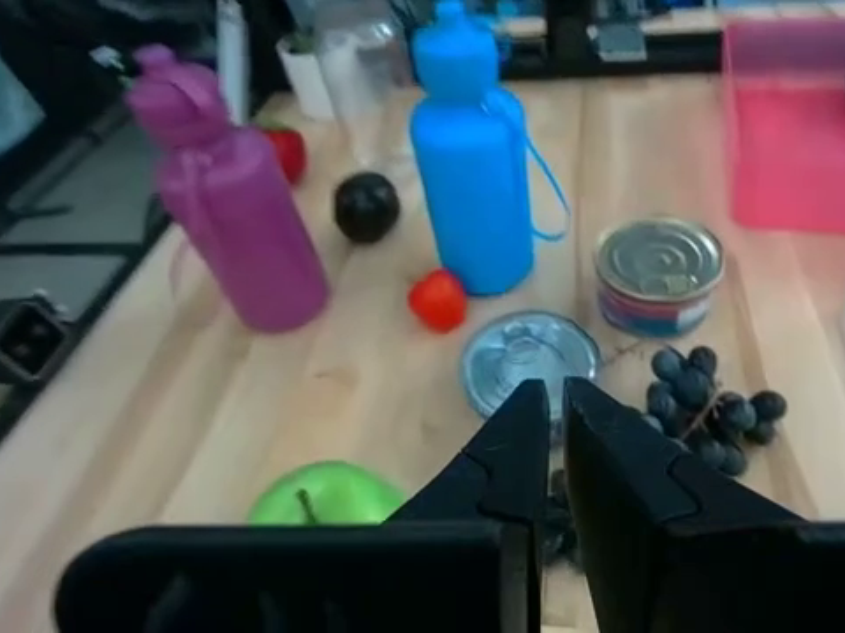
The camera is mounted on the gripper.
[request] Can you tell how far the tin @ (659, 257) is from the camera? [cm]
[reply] 38.3 cm
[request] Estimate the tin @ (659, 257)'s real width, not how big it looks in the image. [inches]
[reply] 3.0 in
